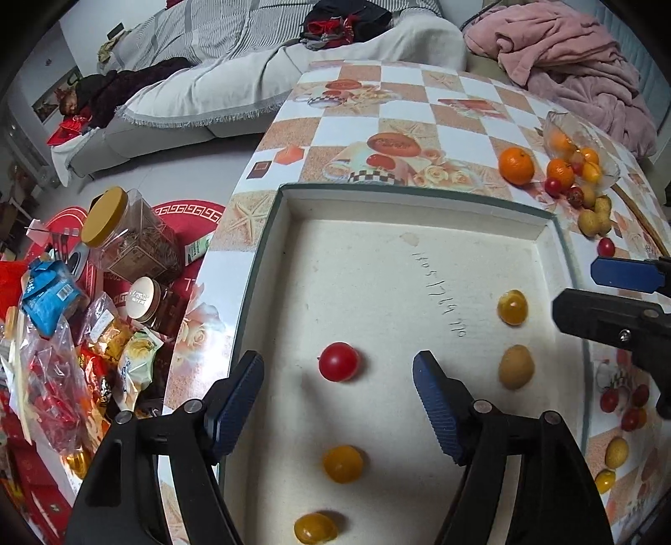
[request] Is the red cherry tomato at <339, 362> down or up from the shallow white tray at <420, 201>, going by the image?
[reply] down
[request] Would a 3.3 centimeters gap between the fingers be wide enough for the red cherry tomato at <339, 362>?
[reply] Yes
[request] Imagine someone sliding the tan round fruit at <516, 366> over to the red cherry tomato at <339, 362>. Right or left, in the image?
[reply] left
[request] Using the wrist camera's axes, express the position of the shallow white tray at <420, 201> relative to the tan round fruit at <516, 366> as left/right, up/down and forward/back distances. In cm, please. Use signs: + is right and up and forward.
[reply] (-4.4, 10.1, 4.8)
